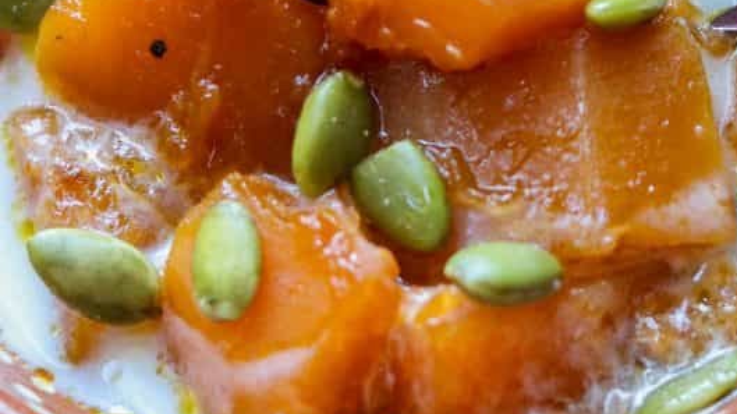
How far away does the caramelized pumpkin piece seen at (574, 145) sit from the point where this was shot?
Answer:
293 millimetres
From where this photo was taken, how far away is point (573, 197)?
Answer:
292 millimetres
How much is the distance from the caramelized pumpkin piece seen at (574, 145) to point (269, 234)?
Answer:
35 millimetres
Camera distance of the pumpkin seed seen at (333, 133)?
Answer:
297 millimetres
Looking at this photo, what's the depth of point (442, 191)?
Answer:
294 millimetres
Give the depth of point (269, 234) relative to the camera.
Answer:
288 millimetres
